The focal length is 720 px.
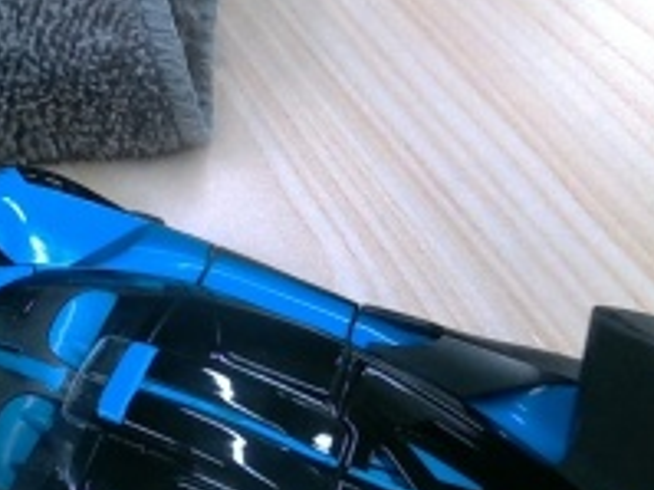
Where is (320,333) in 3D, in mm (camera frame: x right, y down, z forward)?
(-1, 13, 105)

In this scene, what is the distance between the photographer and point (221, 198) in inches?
5.89

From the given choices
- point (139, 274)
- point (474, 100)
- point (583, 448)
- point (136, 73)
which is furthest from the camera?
point (474, 100)

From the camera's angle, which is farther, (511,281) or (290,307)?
(511,281)

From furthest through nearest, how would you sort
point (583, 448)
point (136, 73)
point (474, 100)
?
point (474, 100)
point (136, 73)
point (583, 448)

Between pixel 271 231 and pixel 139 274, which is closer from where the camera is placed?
pixel 139 274

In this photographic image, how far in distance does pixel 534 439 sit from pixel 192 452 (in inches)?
1.61

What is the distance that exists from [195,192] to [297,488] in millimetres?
80

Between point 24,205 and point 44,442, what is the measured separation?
0.139 ft

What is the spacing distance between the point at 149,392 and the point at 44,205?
4.3cm

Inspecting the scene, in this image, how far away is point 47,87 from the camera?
133 millimetres

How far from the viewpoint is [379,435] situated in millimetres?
93

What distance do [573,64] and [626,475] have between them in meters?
0.128

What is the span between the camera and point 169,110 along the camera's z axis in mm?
144

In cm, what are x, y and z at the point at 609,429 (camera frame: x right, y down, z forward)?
(3.1, 2.1, 8.5)

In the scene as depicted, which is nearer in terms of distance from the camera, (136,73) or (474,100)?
(136,73)

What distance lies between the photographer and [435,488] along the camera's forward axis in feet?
0.296

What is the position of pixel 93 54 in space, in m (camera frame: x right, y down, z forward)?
(-0.044, -0.036, 0.131)

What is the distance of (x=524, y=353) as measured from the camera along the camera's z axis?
0.330ft

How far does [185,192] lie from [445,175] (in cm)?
5.6

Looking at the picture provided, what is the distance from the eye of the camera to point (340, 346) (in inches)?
4.06

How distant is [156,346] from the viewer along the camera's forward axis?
0.310 feet

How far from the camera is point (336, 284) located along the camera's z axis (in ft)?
0.467
